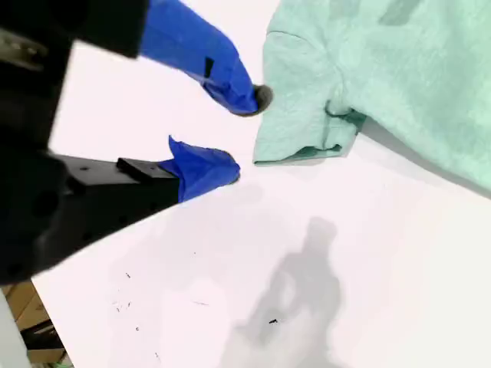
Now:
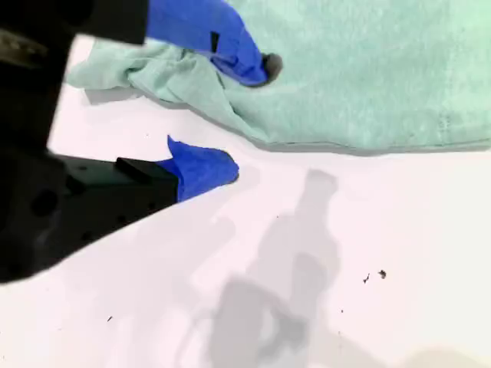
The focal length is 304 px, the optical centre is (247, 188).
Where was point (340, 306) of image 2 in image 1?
out of view
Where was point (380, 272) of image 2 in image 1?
out of view
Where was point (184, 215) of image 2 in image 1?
[425, 227]
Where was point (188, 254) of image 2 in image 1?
[427, 286]
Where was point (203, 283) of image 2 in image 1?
[455, 340]
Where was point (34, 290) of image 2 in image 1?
[169, 248]
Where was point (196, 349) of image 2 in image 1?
out of view
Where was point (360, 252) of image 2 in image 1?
out of view
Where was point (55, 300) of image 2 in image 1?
[193, 269]
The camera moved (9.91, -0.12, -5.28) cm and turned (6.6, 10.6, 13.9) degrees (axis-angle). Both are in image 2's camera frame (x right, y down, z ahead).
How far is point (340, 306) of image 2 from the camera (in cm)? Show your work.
Match in image 1: out of view, so can't triangulate
Depth by eye ≈ 13.7 cm
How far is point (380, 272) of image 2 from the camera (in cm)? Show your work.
Match in image 1: out of view, so can't triangulate
Depth by eye ≈ 13.1 cm
